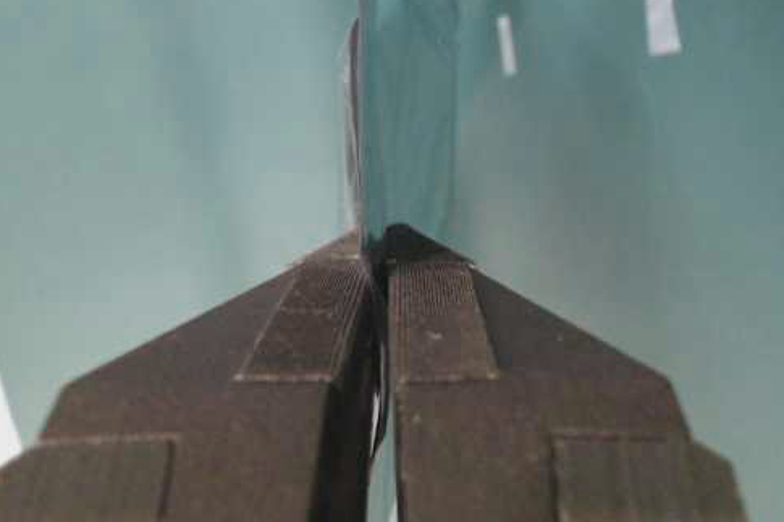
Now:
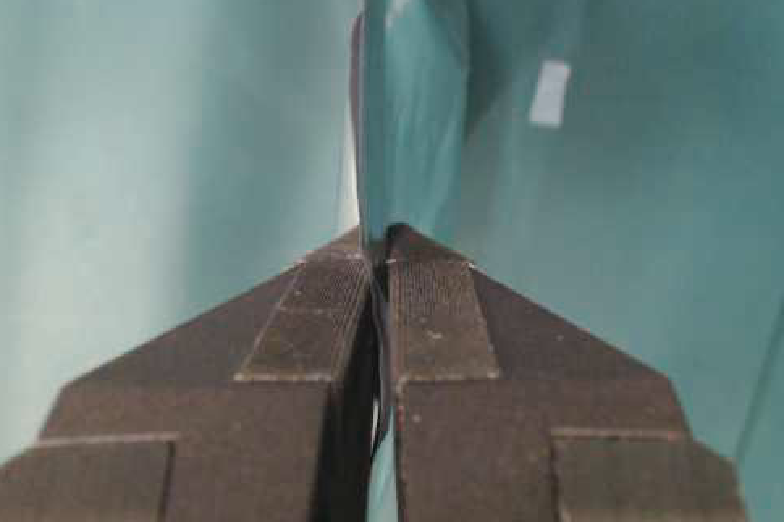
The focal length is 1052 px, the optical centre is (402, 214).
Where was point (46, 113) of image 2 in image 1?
[237, 185]
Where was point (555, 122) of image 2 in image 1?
[675, 50]
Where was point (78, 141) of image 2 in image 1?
[269, 200]
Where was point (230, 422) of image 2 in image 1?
on the gripper
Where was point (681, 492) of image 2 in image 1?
on the gripper
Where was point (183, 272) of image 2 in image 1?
hidden
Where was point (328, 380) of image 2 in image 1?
on the gripper
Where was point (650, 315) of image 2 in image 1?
out of view
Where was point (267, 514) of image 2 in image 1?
on the gripper
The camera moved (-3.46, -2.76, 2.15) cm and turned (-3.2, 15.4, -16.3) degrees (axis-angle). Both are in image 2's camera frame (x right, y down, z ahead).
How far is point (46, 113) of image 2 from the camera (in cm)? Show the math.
Same point in image 1: (237, 185)
Lens distortion: small
Without the rotation = (237, 185) rotated by (3.2, -15.4, 16.3) degrees = (-45, 30)
Parallax in x = -45 - 46 = -91 px
Pixels from centre = -45 - 402 = -447 px
Depth = (focal length · move right - pixels from centre · move ahead) / parallax = (1052 · (-3.46) - (-447) · 2.15) / (-91) = (-3639.92 - (-961.05)) / (-91) = -2678.87 / (-91) = 29.4 cm
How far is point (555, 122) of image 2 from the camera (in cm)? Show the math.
Same point in image 1: (675, 50)
Lens distortion: small
Without the rotation = (675, 50) rotated by (3.2, -15.4, 16.3) degrees = (433, 39)
Parallax in x = 433 - 555 = -122 px
Pixels from centre = 433 - 402 = 31 px
Depth = (focal length · move right - pixels from centre · move ahead) / parallax = (1052 · (-3.46) - 31 · 2.15) / (-122) = (-3639.92 - 66.65) / (-122) = -3706.57 / (-122) = 30.4 cm
